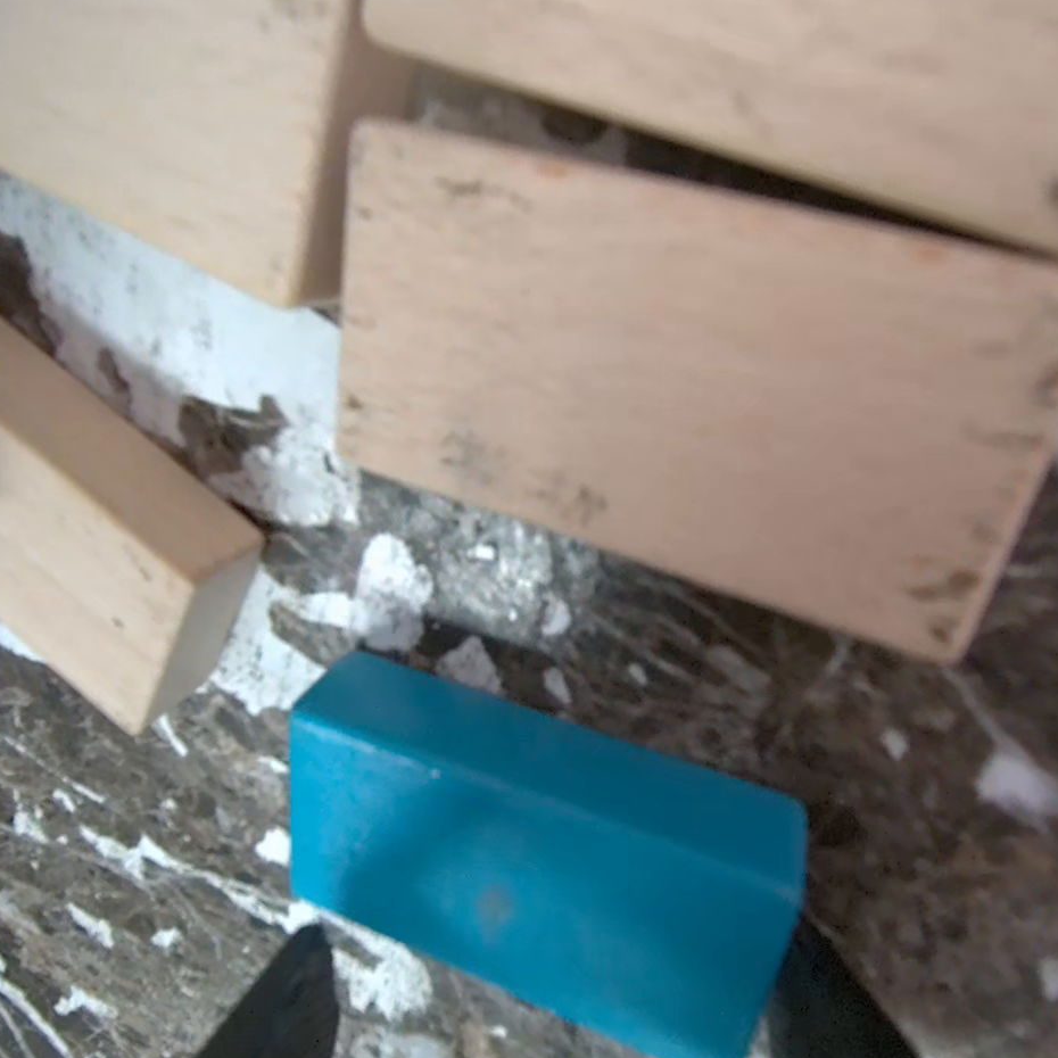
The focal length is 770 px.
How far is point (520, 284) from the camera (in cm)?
6.5
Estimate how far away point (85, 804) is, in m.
0.139
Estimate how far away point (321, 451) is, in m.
0.096
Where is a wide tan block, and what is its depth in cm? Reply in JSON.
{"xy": [58, 517], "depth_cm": 9.4}
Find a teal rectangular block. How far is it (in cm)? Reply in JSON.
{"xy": [581, 867], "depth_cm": 8.5}
